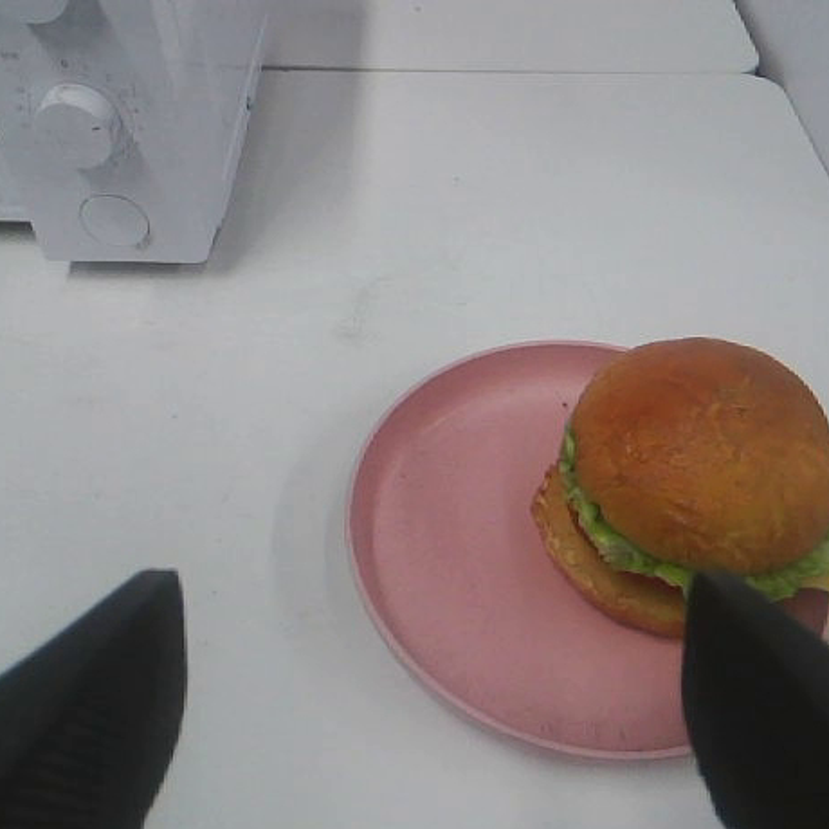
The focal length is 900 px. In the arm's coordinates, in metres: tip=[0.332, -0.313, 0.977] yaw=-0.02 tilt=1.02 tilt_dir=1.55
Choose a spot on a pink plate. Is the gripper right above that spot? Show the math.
Pink plate: at (456, 577)
Spot straight below the gripper: below the picture
Error right in the picture: about 0.016 m
Error up in the picture: about 0.127 m
Picture right, in the arm's axes = (cos(yaw), sin(yaw)) = (cos(-0.02), sin(-0.02)) = (1.000, -0.020)
Picture up, in the arm's axes = (-sin(yaw), cos(yaw)) = (0.020, 1.000)
Move = error right * picture right + error up * picture up = 0.016 * (1.000, -0.020) + 0.127 * (0.020, 1.000) = (0.019, 0.127) m
Target = tip + move = (0.332, -0.313) + (0.019, 0.127) = (0.351, -0.186) m
Length of the move = sqrt(0.019^2 + 0.127^2) = 0.128 m
Lined up (within 0.02 m)? 0.128 >= 0.02, so no
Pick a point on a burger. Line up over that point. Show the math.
Burger: at (700, 476)
Spot straight below the gripper: below the picture
Error right in the picture: about 0.097 m
Error up in the picture: about 0.120 m
Picture right, in the arm's axes = (cos(yaw), sin(yaw)) = (cos(-0.02), sin(-0.02)) = (1.000, -0.020)
Picture up, in the arm's axes = (-sin(yaw), cos(yaw)) = (0.020, 1.000)
Move = error right * picture right + error up * picture up = 0.097 * (1.000, -0.020) + 0.120 * (0.020, 1.000) = (0.099, 0.118) m
Target = tip + move = (0.332, -0.313) + (0.099, 0.118) = (0.431, -0.195) m
Length of the move = sqrt(0.099^2 + 0.118^2) = 0.154 m
Already lined up (within 0.02 m)? 0.154 >= 0.02, so no
